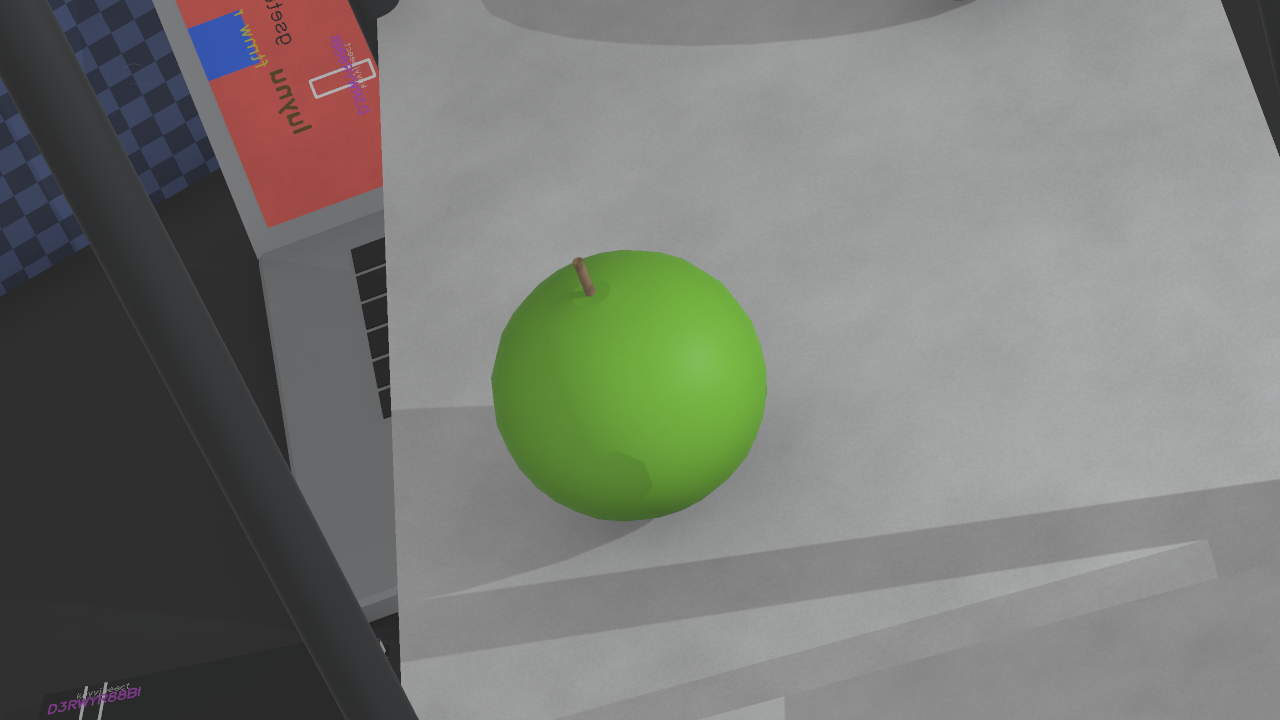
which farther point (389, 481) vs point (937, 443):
Point (389, 481).
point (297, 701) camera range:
1.21 meters.
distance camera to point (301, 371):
1.35 meters.
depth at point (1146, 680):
1.09 meters.
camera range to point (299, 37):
1.39 meters.
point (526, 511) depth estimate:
0.83 meters.
